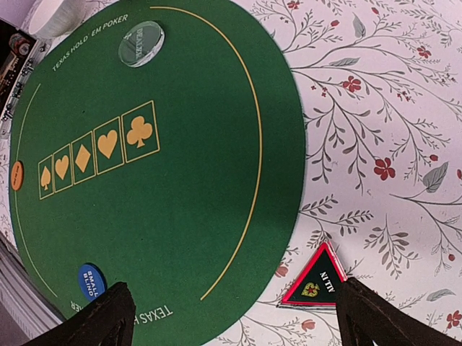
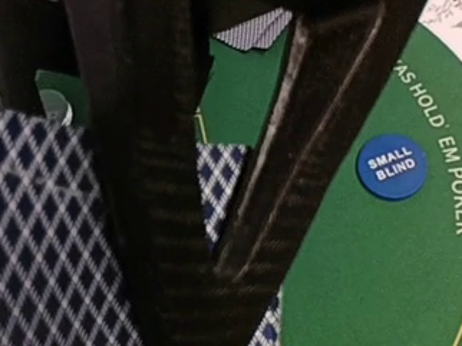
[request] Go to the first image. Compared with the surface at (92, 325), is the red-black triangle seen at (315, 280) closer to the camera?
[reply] No
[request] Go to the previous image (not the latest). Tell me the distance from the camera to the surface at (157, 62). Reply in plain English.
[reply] Maybe 240 millimeters.
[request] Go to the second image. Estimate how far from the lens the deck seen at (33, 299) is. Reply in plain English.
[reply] 50 millimeters, roughly.
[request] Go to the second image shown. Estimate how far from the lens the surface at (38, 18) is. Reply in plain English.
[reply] Roughly 111 millimeters from the viewpoint.
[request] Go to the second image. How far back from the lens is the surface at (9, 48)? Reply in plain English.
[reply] Around 105 millimeters.
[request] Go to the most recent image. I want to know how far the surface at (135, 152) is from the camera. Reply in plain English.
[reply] Somewhere near 57 millimeters.
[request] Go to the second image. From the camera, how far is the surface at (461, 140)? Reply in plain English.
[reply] 318 millimeters, roughly.
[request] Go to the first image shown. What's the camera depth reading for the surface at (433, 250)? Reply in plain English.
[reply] Roughly 148 millimeters from the viewpoint.
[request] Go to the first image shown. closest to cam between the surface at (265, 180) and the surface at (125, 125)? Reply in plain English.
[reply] Going with the surface at (265, 180).
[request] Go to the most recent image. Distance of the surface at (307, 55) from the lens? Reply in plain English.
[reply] Around 77 millimeters.
